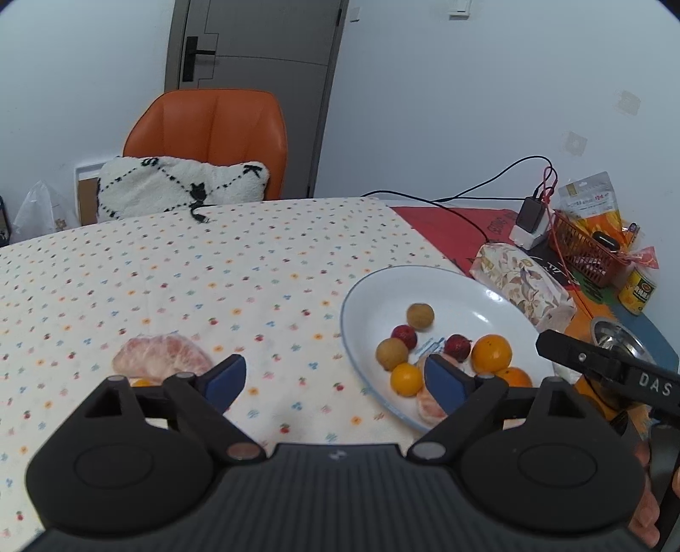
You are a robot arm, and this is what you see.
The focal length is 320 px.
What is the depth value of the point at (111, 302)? Around 0.258 m.
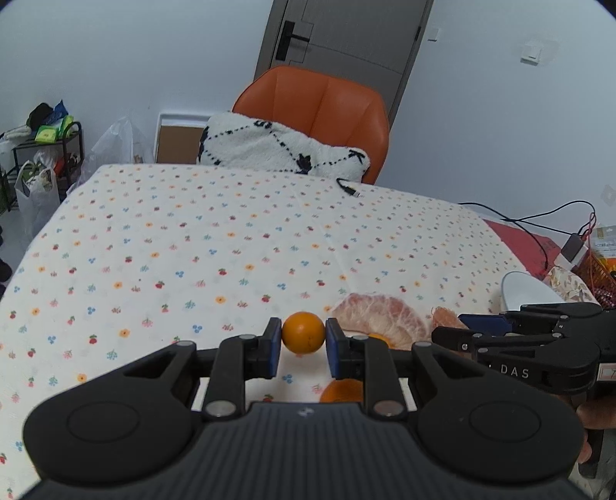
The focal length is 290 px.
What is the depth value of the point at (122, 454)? Around 0.038 m.
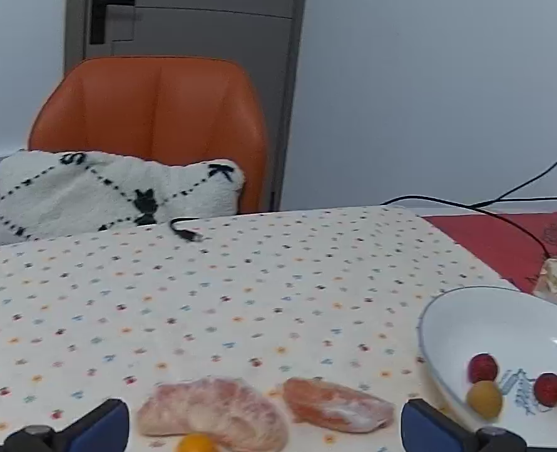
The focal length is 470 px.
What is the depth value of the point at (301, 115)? Around 1.813 m.
